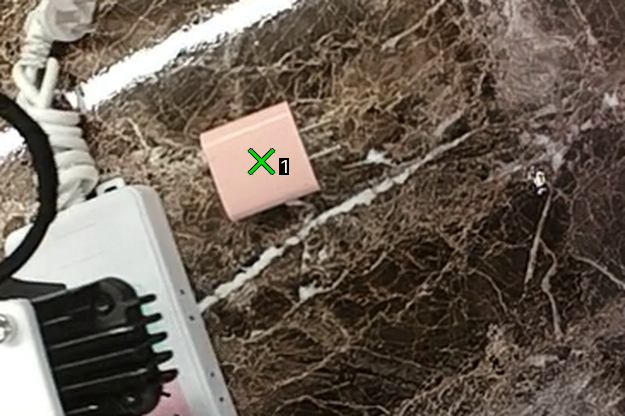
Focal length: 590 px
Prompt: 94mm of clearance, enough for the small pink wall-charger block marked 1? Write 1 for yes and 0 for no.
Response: 1

